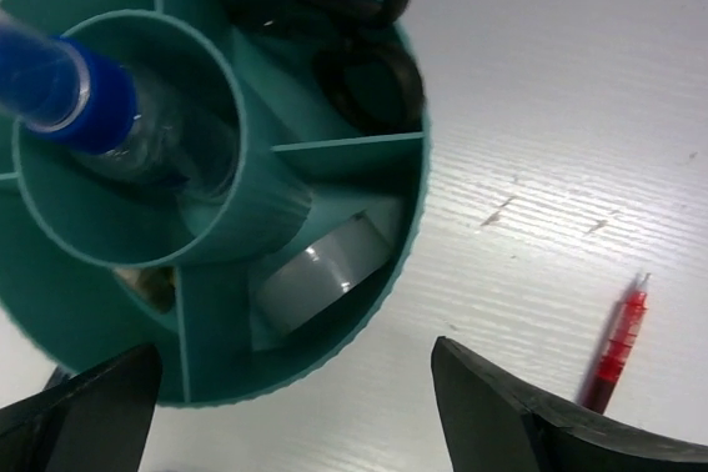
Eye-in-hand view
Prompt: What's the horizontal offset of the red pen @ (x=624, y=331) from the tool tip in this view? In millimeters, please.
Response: Maybe 138 mm right.

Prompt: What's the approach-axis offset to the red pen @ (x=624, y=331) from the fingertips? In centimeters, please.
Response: Approx. 3.7 cm.

